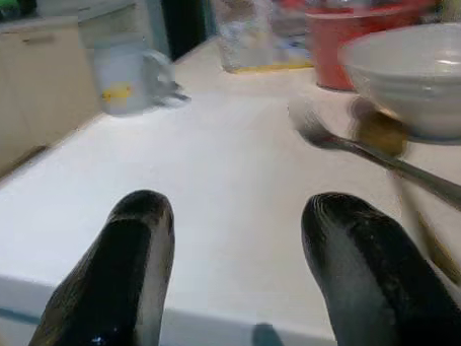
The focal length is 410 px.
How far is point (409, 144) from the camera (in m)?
0.31
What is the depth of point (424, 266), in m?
0.07
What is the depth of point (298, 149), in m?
0.34
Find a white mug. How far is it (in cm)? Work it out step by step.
Position in the image: (134, 74)
Edge pixels: (97, 84), (172, 65)
Span in pixels = sqrt((172 - 97)^2 + (84 - 65)^2) = 77 px
Physical span: about 9.1 cm
Depth = focal length * physical span / span in pixels = 410 * 9.1 / 77 = 48.5 cm
